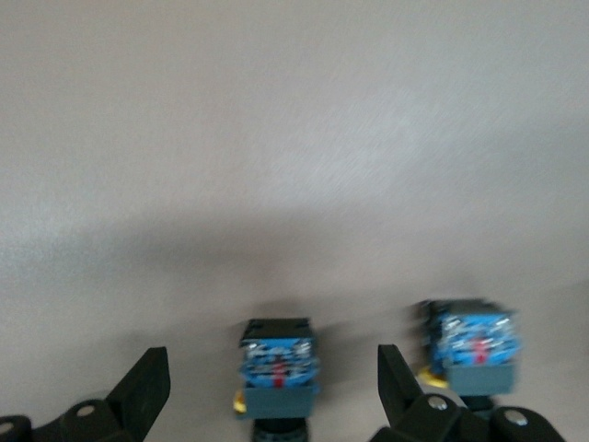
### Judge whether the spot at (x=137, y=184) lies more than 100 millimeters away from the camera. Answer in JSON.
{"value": true}

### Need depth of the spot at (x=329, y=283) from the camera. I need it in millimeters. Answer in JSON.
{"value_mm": 185}

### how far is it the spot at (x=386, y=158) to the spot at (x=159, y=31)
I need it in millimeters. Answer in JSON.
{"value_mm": 128}

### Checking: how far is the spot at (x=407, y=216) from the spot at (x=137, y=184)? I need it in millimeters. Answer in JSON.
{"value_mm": 138}

